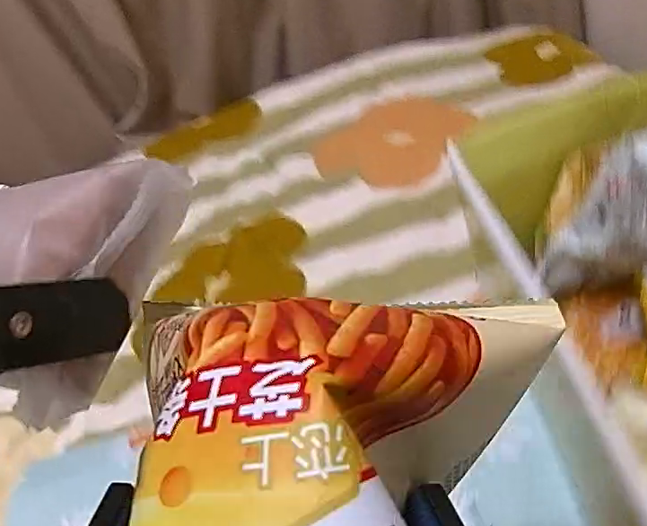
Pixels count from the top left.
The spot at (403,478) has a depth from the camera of 11.2 cm.
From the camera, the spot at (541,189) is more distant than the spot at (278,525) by 24.0 cm.
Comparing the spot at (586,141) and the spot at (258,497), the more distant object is the spot at (586,141).
